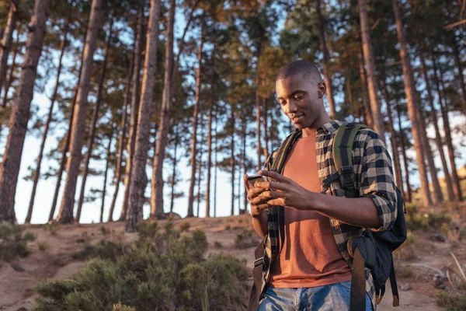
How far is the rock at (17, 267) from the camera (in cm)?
619.7
